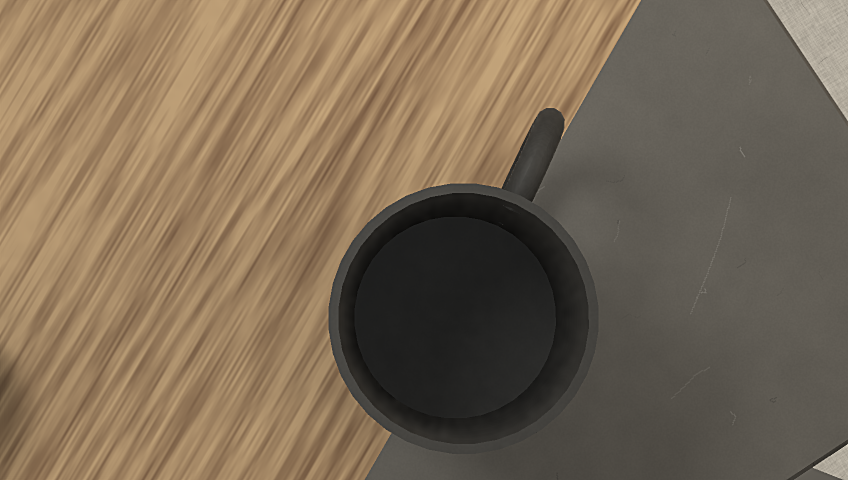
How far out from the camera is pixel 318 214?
1.738ft

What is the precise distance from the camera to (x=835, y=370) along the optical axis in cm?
52.7

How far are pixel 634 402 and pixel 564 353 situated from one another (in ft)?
0.220

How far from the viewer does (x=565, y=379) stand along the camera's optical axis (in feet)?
1.435

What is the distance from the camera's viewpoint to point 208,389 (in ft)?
1.726

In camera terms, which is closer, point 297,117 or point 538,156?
point 538,156

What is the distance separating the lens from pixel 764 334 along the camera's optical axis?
20.79 inches

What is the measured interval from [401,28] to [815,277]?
0.185 m

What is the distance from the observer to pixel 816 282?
0.529m

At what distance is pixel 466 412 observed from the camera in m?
0.522

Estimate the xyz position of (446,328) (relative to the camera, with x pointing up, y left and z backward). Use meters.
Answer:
(-0.034, -0.009, -0.524)

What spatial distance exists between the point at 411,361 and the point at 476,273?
0.136ft

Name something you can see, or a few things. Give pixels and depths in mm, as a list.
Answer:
- mug (467, 310): 524 mm

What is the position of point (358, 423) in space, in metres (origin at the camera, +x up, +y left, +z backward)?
(-0.070, 0.025, -0.526)

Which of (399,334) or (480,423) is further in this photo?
(399,334)

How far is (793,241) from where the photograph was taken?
530mm

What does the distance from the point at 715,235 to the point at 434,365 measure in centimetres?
11.9
